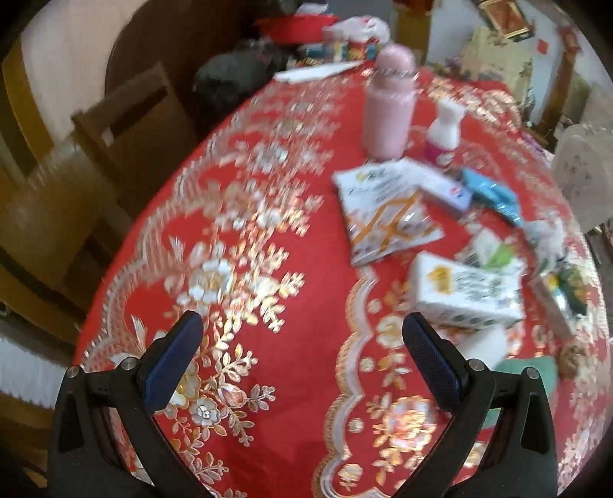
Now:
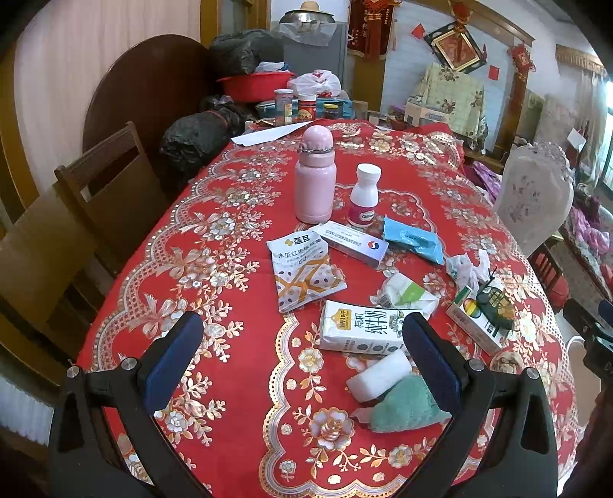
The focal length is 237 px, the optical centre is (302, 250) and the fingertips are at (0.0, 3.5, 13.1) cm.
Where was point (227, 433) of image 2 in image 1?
[274, 430]
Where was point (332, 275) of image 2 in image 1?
[425, 220]
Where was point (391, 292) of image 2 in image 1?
[482, 250]
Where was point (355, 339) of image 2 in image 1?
[455, 307]
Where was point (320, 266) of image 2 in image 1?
[409, 207]
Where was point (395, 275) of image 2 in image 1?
[482, 231]
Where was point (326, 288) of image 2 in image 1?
[416, 236]
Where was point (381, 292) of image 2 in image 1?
[469, 249]
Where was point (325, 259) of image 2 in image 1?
[414, 200]
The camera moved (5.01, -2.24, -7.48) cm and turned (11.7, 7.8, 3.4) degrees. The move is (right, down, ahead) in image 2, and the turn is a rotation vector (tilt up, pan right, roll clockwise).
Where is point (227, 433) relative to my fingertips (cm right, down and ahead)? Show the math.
Same point in image 1: (274, 430)
Lens distortion: too large to triangulate
Estimated depth ≈ 18.7 cm
Right of the camera ≈ -8.1 cm
Down from the camera ≈ 19.6 cm
From the fingertips = (right, down, depth) − fingertips = (-8.1, 19.6, 18.7) − (0.0, 3.5, 13.1) = (-8.1, 16.1, 5.6) cm
Between the fingers? no
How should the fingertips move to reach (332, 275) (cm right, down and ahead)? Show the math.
Same point in image 1: (425, 220)
Lens distortion: too large to triangulate
Estimated depth ≈ 28.7 cm
Right of the camera = (x − centre x) × depth / focal length = (332 − 302) × 28.7 / 237 = 3.6 cm
Down from the camera = (y − centre y) × depth / focal length = (275 − 250) × 28.7 / 237 = 3.0 cm
From the fingertips = (right, down, depth) − fingertips = (3.6, 3.0, 28.7) − (0.0, 3.5, 13.1) = (3.6, -0.5, 15.6) cm
Between the fingers? no
